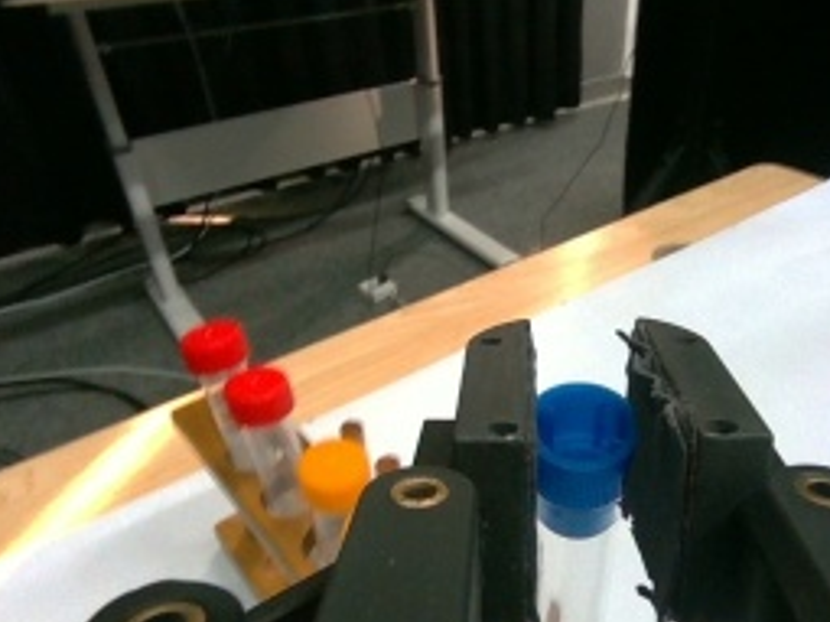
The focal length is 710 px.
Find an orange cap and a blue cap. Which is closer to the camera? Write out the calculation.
Orange cap: at (333, 464), depth ≈ 20.6 cm
Blue cap: at (584, 411), depth ≈ 9.8 cm
Comparison: 9.8 < 20.6
Closer to the camera: blue cap
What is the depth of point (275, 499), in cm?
24.3
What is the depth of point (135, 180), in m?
1.489
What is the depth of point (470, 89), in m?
2.449
